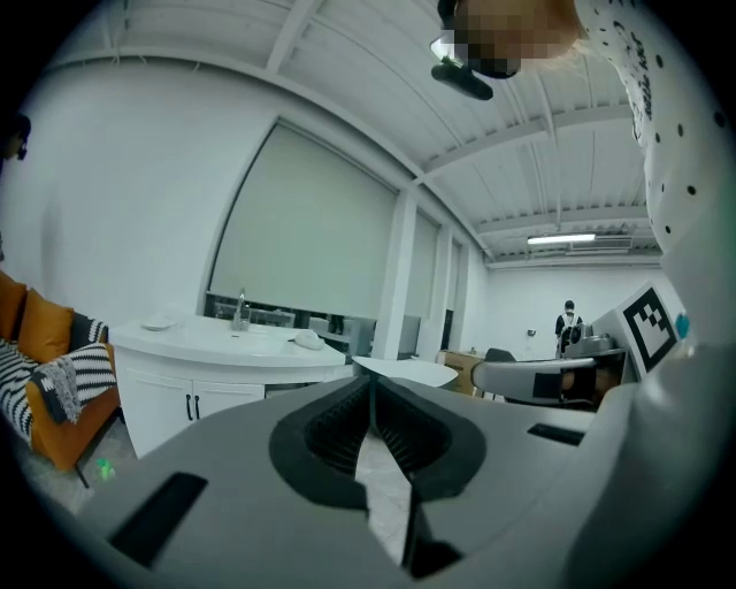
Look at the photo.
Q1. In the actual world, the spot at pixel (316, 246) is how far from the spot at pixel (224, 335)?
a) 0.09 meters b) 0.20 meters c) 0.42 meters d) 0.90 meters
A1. d

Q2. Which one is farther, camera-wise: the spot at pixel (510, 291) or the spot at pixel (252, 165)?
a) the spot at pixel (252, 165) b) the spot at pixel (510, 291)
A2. b

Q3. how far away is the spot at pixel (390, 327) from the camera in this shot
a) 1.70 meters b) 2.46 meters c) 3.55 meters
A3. a

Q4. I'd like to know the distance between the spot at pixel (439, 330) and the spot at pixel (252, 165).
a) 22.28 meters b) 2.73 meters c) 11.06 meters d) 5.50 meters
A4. b

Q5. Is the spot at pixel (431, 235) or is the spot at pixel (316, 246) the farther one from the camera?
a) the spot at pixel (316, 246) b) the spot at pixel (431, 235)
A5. b

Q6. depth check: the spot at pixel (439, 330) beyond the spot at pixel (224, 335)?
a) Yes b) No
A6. a

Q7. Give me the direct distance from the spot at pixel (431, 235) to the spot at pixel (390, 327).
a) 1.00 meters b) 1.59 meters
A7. b

